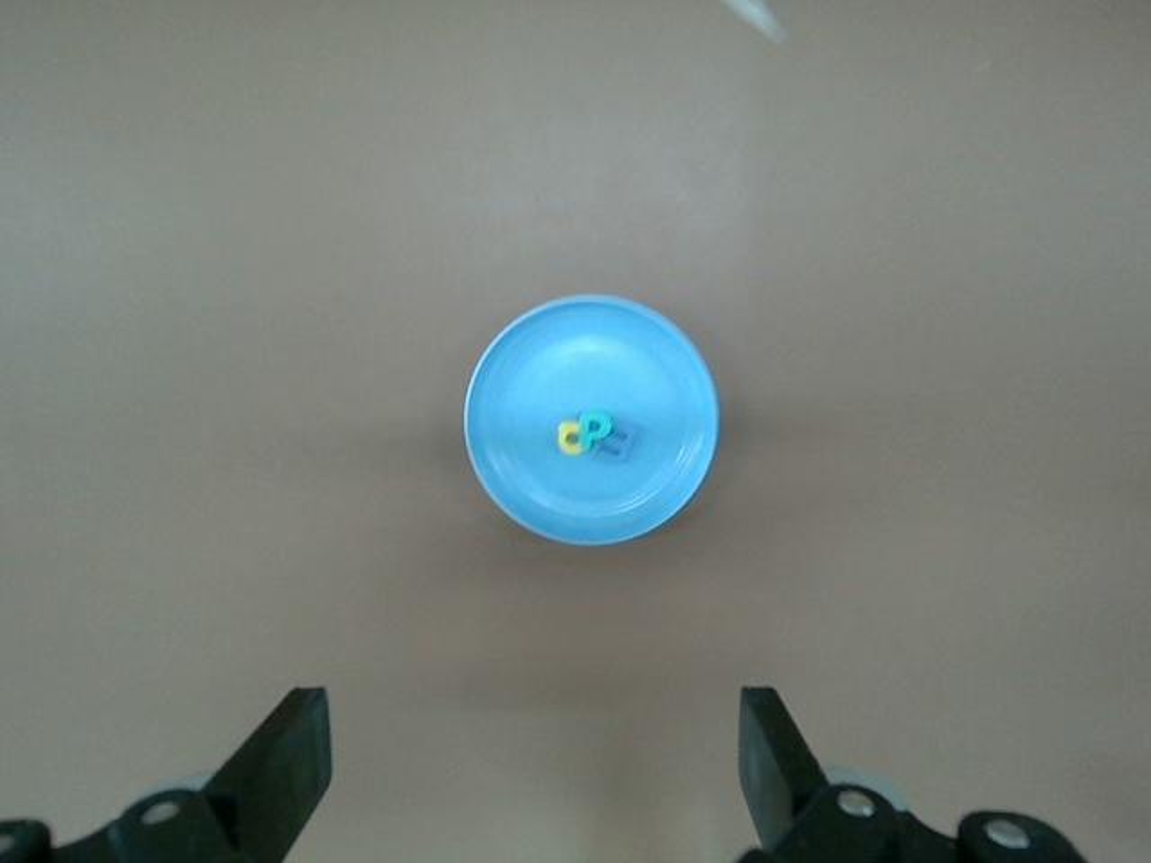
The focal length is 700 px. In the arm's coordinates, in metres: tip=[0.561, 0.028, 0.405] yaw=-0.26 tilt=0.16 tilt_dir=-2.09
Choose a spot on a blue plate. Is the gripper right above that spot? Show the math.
Blue plate: pixel (588, 409)
Spot straight below the gripper: (588, 394)
Offset right in the image ≈ 0.000 m
Offset up in the image ≈ -0.012 m
Image right, in the arm's axes = (cos(yaw), sin(yaw)) = (cos(-0.26), sin(-0.26)) = (0.966, -0.257)
Image up, in the arm's axes = (-sin(yaw), cos(yaw)) = (0.257, 0.966)
Move = offset right × image right + offset up × image up = 0.000 × (0.966, -0.257) + (-0.012) × (0.257, 0.966) = (-0.003, -0.012) m
Goal = tip + move = (0.561, 0.028) + (-0.003, -0.012) = (0.558, 0.016) m
Length of the move = √((-0.003)² + (-0.012)²) = 0.012 m
Lined up (within 0.02 m)? 0.012 < 0.02, so yes
